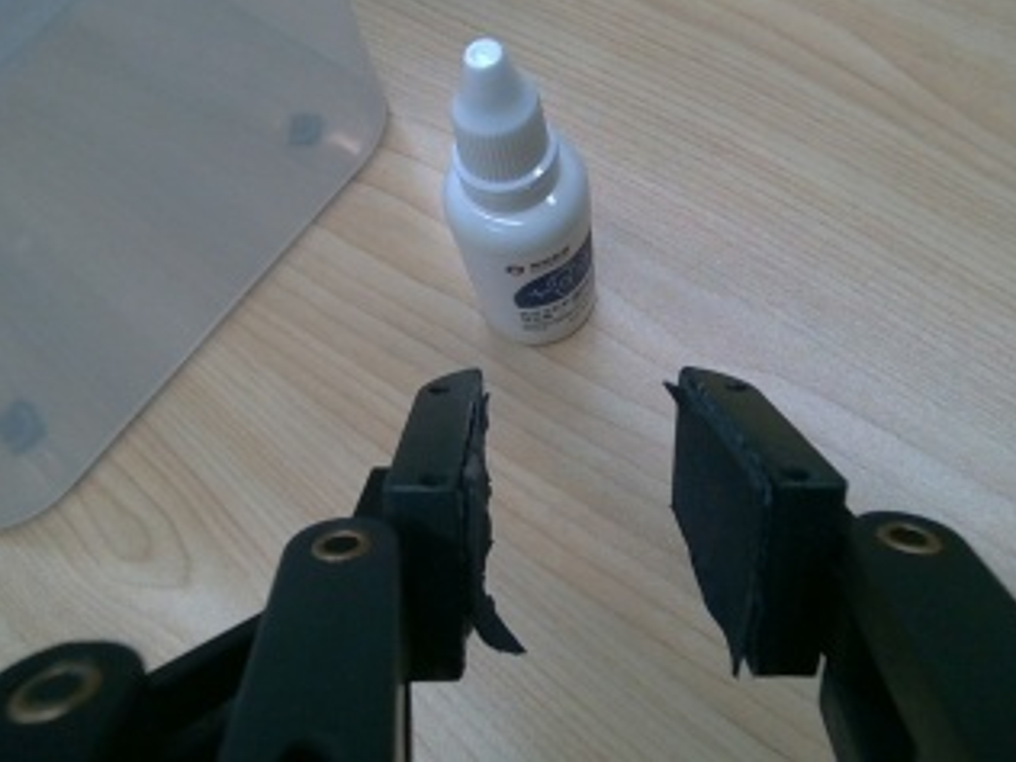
- Is it false that the box at pixel (53, 233) sits left of the photo's centre?
- no
- Which way should the box at pixel (53, 233) slide to reach the nearer side edge of the photo, right or left?
- left
